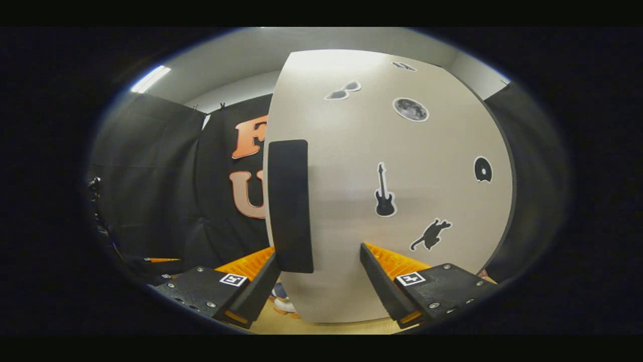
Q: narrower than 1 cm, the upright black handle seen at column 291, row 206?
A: Nope.
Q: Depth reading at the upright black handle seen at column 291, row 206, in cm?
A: 12.4
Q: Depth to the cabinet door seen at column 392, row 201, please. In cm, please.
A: 15.2
